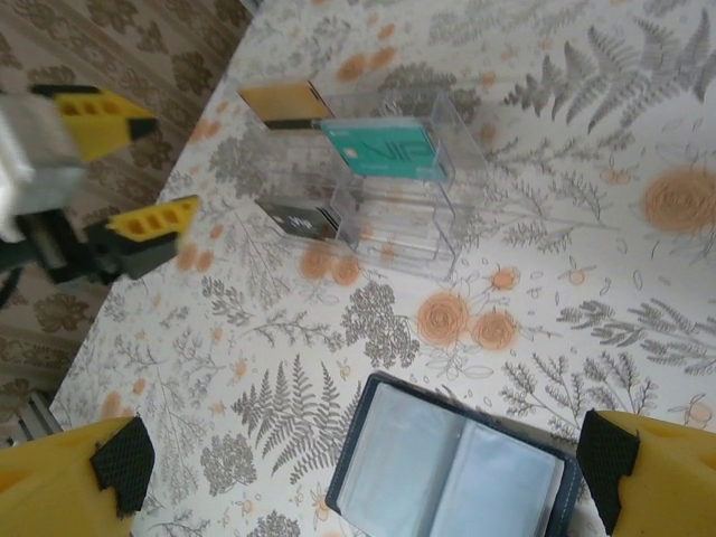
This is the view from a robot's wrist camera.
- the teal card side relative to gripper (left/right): right
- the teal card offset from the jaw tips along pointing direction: 25 cm
